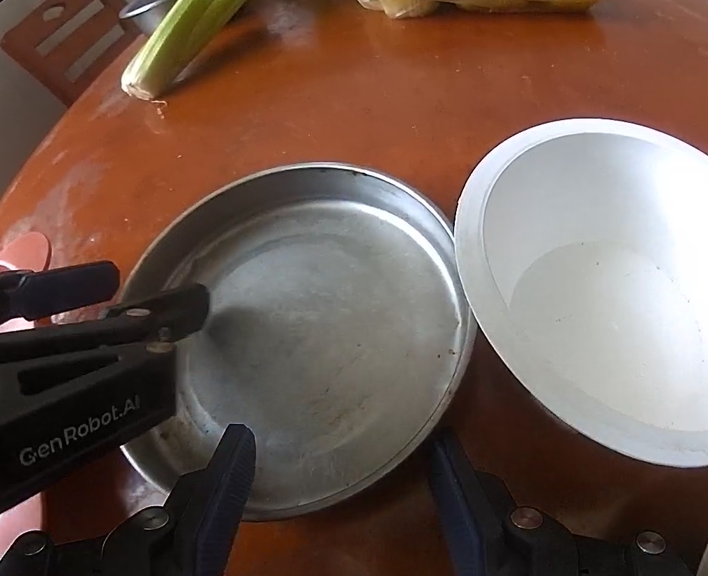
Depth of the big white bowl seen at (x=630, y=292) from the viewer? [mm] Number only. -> 131
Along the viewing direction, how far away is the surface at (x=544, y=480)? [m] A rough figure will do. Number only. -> 0.11
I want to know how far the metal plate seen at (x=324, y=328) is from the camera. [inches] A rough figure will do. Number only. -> 6
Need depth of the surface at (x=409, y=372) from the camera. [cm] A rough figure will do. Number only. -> 13
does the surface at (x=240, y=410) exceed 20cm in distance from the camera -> Nope.
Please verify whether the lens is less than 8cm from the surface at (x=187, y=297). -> Nope.
